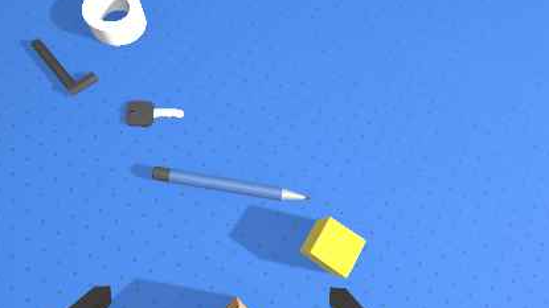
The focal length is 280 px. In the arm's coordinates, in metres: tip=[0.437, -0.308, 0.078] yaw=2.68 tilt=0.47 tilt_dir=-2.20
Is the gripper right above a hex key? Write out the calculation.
Hex key: at (61, 72)
Where the gripper would land: (220, 269)
Error right in the picture ≈ -0.145 m
Error up in the picture ≈ 0.161 m
Picture right, in the arm's axes = (cos(yaw), sin(yaw)) = (cos(2.68), sin(2.68)) = (-0.895, 0.445)
Picture up, in the arm's axes = (-sin(yaw), cos(yaw)) = (-0.445, -0.895)
Move = error right * picture right + error up * picture up = -0.145 * (-0.895, 0.445) + 0.161 * (-0.445, -0.895) = (0.058, -0.209) m
Target = tip + move = (0.437, -0.308) + (0.058, -0.209) = (0.495, -0.517) m
Length of the move = sqrt(0.058^2 + (-0.209)^2) = 0.217 m
Lined up (within 0.02 m)? 0.217 >= 0.02, so no
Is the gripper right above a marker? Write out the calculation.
Marker: at (224, 184)
Where the gripper would land: (220, 269)
Error right in the picture ≈ 0.000 m
Error up in the picture ≈ 0.065 m
Picture right, in the arm's axes = (cos(yaw), sin(yaw)) = (cos(2.68), sin(2.68)) = (-0.895, 0.445)
Picture up, in the arm's axes = (-sin(yaw), cos(yaw)) = (-0.445, -0.895)
Move = error right * picture right + error up * picture up = 0.000 * (-0.895, 0.445) + 0.065 * (-0.445, -0.895) = (-0.029, -0.058) m
Target = tip + move = (0.437, -0.308) + (-0.029, -0.058) = (0.408, -0.366) m
Length of the move = sqrt((-0.029)^2 + (-0.058)^2) = 0.065 m
Lined up (within 0.02 m)? 0.065 >= 0.02, so no
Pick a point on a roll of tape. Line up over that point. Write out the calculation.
Roll of tape: at (109, 4)
Where the gripper would land: (220, 269)
Error right in the picture ≈ -0.115 m
Error up in the picture ≈ 0.239 m
Picture right, in the arm's axes = (cos(yaw), sin(yaw)) = (cos(2.68), sin(2.68)) = (-0.895, 0.445)
Picture up, in the arm's axes = (-sin(yaw), cos(yaw)) = (-0.445, -0.895)
Move = error right * picture right + error up * picture up = -0.115 * (-0.895, 0.445) + 0.239 * (-0.445, -0.895) = (-0.003, -0.265) m
Target = tip + move = (0.437, -0.308) + (-0.003, -0.265) = (0.434, -0.573) m
Length of the move = sqrt((-0.003)^2 + (-0.265)^2) = 0.265 m
Lined up to begin with (within 0.02 m)? 0.265 >= 0.02, so no
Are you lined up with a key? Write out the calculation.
Key: at (147, 113)
Where the gripper would land: (220, 269)
Error right in the picture ≈ -0.069 m
Error up in the picture ≈ 0.129 m
Picture right, in the arm's axes = (cos(yaw), sin(yaw)) = (cos(2.68), sin(2.68)) = (-0.895, 0.445)
Picture up, in the arm's axes = (-sin(yaw), cos(yaw)) = (-0.445, -0.895)
Move = error right * picture right + error up * picture up = -0.069 * (-0.895, 0.445) + 0.129 * (-0.445, -0.895) = (0.004, -0.146) m
Target = tip + move = (0.437, -0.308) + (0.004, -0.146) = (0.441, -0.454) m
Length of the move = sqrt(0.004^2 + (-0.146)^2) = 0.146 m
Lined up (within 0.02 m)? 0.146 >= 0.02, so no
